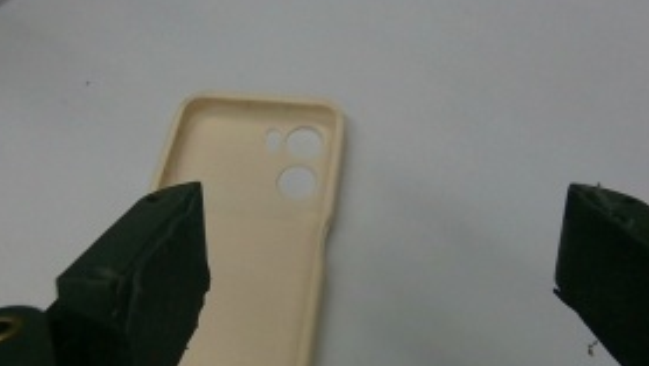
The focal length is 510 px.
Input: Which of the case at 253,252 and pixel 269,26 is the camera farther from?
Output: Pixel 269,26
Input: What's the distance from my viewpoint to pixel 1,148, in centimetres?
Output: 25.1 centimetres
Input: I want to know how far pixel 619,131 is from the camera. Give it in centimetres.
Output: 22.8 centimetres
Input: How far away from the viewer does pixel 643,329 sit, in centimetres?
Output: 7.0 centimetres
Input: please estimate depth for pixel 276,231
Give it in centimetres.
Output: 21.9 centimetres
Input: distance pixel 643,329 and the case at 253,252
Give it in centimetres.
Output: 16.3 centimetres
